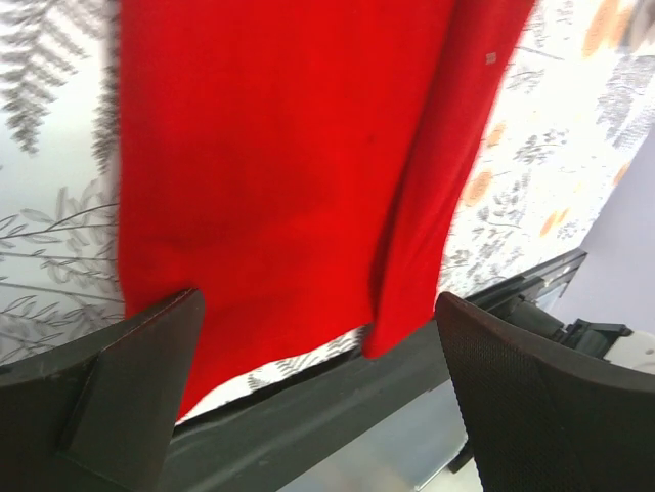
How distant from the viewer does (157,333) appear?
0.359ft

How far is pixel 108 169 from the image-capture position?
113 millimetres

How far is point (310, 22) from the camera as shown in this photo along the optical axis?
0.414ft

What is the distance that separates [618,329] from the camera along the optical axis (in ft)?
1.320

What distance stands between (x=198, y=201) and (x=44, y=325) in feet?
0.200

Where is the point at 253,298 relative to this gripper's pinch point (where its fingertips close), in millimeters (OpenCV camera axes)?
(-27, 3, 25)

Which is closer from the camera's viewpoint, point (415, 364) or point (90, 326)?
point (90, 326)

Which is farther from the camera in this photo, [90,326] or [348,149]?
[348,149]

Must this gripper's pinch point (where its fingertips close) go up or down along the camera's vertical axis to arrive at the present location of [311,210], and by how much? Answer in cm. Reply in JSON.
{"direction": "up", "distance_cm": 3.4}

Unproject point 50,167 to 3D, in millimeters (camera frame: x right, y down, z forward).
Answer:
(-70, -21, 103)

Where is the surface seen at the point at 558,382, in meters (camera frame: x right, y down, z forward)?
(0.043, 0.024, 0.072)

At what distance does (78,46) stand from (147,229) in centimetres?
5.2

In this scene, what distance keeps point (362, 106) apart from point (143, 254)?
99mm

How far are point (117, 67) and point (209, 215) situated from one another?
0.052 m

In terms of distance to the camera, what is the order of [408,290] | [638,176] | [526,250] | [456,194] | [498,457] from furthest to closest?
1. [638,176]
2. [526,250]
3. [408,290]
4. [456,194]
5. [498,457]

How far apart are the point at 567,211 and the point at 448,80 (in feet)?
1.243

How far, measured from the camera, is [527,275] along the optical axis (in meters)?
0.497

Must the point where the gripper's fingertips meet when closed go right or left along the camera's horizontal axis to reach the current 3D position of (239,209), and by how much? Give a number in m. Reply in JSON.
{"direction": "left", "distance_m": 0.027}

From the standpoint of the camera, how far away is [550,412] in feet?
0.244

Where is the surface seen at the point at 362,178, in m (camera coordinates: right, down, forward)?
(0.020, -0.032, 0.183)

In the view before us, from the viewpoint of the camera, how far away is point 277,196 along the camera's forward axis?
0.503 ft

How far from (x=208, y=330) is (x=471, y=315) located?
0.103 meters

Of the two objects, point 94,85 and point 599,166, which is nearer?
point 94,85

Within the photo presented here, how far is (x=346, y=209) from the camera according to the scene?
0.186 meters

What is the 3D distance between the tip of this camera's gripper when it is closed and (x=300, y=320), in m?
0.061

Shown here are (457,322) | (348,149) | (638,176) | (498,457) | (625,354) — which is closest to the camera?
(498,457)

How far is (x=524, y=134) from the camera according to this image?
28.4 centimetres
